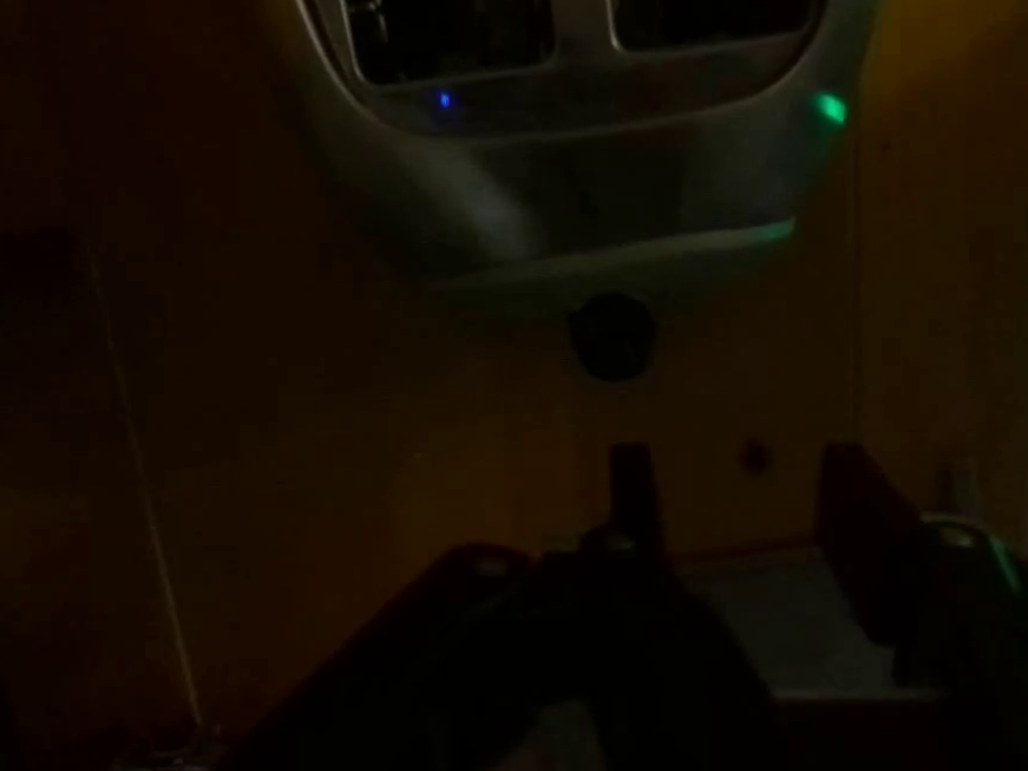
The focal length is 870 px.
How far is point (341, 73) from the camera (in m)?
0.167
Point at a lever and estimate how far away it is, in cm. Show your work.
Position in the image: (613, 337)
Endpoints: (576, 358), (653, 316)
Span in pixels = sqrt((653 - 576)^2 + (358 - 316)^2) = 88 px
Real span ≈ 2.1 cm
Distance from the camera = focal length * real span / span in pixels = 870 * 2.1 / 88 = 20.8 cm
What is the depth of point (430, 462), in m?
0.372
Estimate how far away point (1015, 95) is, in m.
0.342
